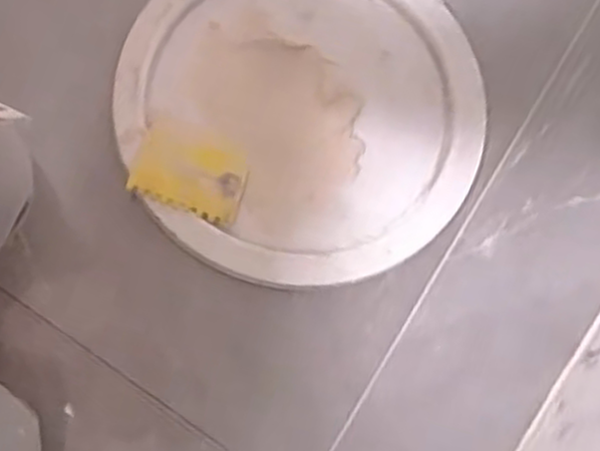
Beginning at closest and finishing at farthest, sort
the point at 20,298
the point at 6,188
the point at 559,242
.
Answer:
the point at 6,188 < the point at 20,298 < the point at 559,242

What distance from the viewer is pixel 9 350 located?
0.567 metres

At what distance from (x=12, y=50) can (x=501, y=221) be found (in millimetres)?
436

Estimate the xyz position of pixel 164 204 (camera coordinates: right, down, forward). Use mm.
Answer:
(-109, -17, 591)

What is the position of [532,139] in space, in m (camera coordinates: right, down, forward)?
(0.194, -0.075, 0.673)

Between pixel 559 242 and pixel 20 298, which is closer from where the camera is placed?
pixel 20 298

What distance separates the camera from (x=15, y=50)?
0.621 m

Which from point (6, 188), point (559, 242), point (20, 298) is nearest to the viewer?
point (6, 188)

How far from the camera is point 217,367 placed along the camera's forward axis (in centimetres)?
59.5

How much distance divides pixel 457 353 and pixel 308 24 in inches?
11.83

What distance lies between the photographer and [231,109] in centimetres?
62.3

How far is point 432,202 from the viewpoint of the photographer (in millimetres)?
627

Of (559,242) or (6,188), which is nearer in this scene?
(6,188)

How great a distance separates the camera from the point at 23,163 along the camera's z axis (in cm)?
52.9

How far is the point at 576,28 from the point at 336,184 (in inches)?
10.56

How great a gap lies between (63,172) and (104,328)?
13.1 cm

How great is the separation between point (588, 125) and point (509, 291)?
6.53 inches

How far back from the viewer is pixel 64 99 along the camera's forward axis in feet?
2.024

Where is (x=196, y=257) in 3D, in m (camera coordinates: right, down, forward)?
(-0.084, 0.025, 0.603)

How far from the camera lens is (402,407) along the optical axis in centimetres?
62.7

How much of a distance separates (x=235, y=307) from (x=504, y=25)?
0.349 metres

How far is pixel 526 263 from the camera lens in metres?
0.634
